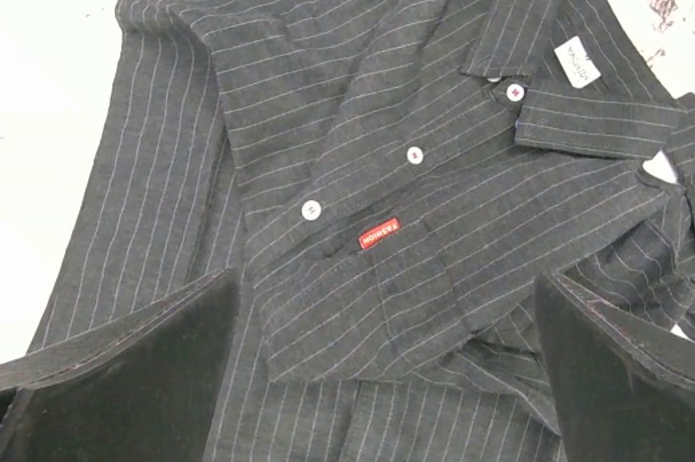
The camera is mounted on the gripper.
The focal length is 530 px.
**Question:** If we only count the gripper's forward direction, how far is the red tag at (x=374, y=235) from the fingertips? [centimetres]
**Answer:** 10.1 centimeters

**Question:** If we only count the gripper's forward direction, how far is the small white button at (x=310, y=208) from the fingertips? [centimetres]
**Answer:** 12.5 centimeters

**Question:** Hey, is the hand aimed at the small white button at (x=310, y=208) to within about 5 centimeters? True or false?
**Answer:** false

**Question:** In the left-right direction, how far is the red tag at (x=374, y=235) from the fingers? [centimetres]
**Answer:** left: 1.2 centimeters

